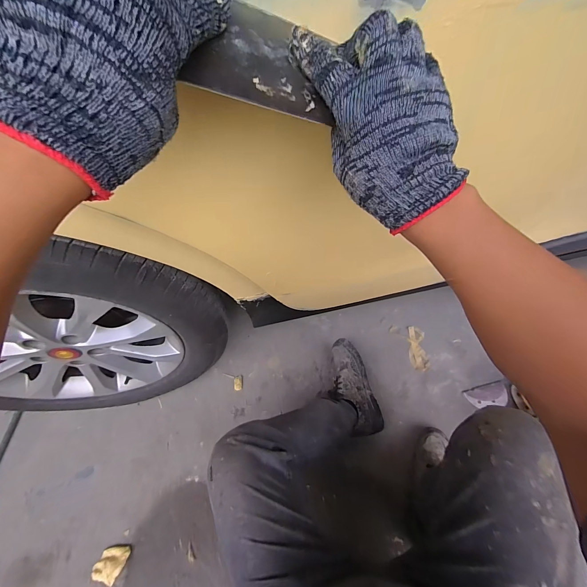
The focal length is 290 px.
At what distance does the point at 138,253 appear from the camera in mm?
373

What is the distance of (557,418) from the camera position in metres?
0.20

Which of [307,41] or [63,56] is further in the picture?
[307,41]

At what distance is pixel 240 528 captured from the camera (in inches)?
16.97

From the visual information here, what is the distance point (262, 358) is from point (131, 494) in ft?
1.54

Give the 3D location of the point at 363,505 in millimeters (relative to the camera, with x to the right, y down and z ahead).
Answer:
(180, 542, 731)

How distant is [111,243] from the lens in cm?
34.9

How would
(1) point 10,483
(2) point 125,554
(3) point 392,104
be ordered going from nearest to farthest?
1. (3) point 392,104
2. (2) point 125,554
3. (1) point 10,483

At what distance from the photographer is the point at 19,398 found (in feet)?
2.15

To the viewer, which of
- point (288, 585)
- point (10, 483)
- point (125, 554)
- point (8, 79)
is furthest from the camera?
point (10, 483)

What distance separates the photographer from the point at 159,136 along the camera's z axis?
0.518 feet

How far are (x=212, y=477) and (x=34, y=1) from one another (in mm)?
548

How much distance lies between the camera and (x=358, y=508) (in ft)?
2.40

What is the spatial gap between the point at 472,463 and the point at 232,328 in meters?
0.76

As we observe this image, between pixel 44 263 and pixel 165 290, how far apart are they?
0.16 m

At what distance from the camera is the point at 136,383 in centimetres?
76.9

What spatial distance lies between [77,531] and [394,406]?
84.4 cm

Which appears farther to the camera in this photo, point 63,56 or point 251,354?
point 251,354

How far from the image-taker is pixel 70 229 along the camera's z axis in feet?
1.02

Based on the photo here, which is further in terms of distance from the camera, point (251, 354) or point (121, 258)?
point (251, 354)

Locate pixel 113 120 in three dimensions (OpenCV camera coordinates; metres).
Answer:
(-0.085, -0.081, 0.134)

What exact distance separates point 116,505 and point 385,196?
0.92 metres

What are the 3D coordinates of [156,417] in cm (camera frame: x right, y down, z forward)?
(-38.8, 35.1, 81.0)
